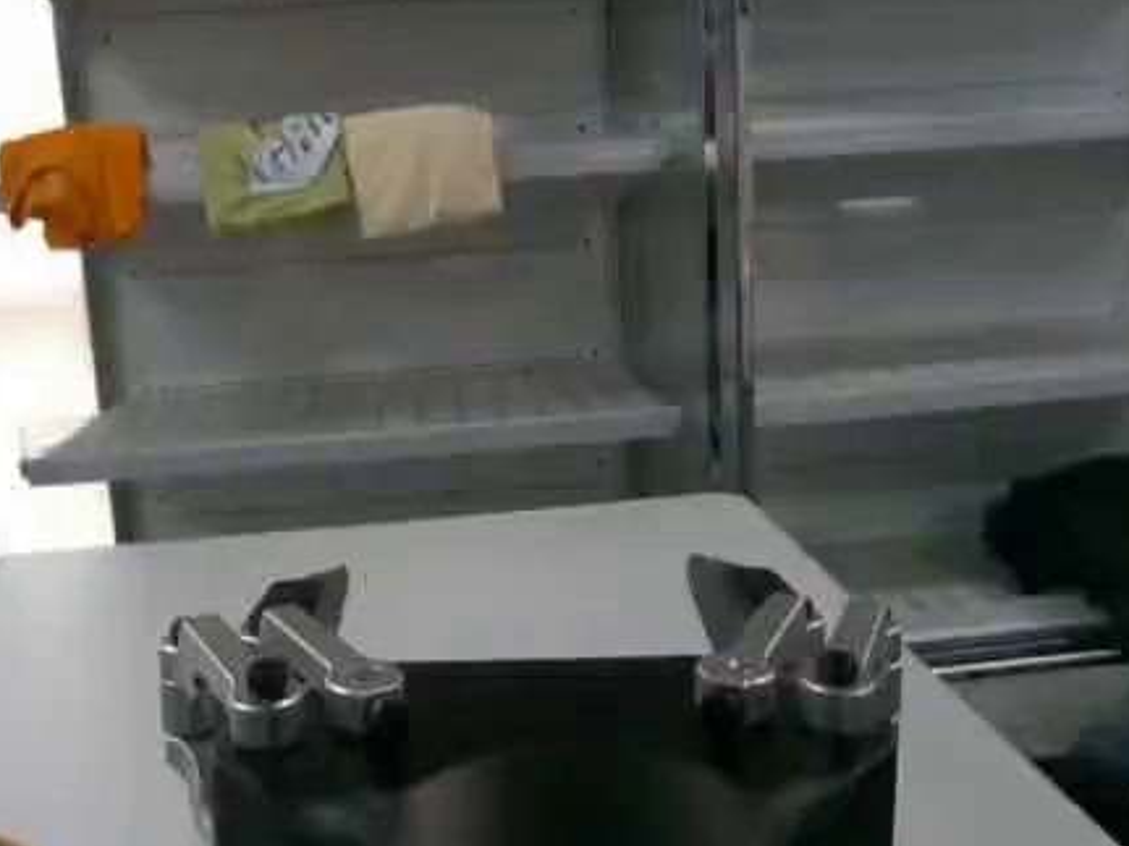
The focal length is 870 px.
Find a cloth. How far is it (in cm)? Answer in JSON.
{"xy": [420, 147], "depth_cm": 112.2}
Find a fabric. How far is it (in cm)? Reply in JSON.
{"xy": [273, 166], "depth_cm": 111.2}
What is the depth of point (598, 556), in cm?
57.4
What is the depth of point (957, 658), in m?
1.208
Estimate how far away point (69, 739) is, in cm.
40.1
